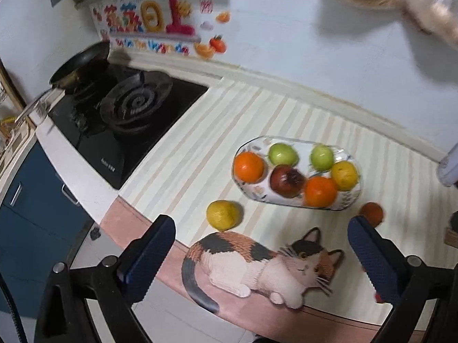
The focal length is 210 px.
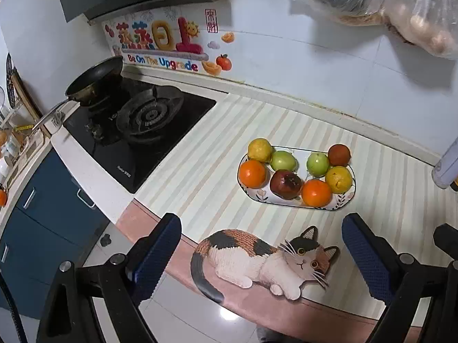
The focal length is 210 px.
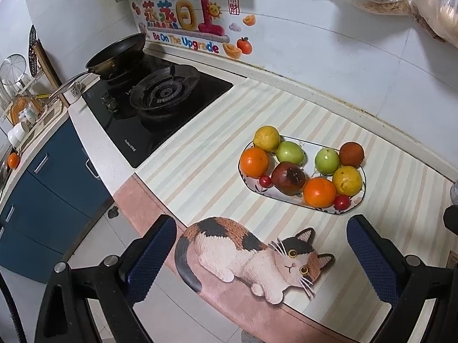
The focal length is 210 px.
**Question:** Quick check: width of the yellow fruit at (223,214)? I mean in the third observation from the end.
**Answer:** I'd estimate 5.9cm.

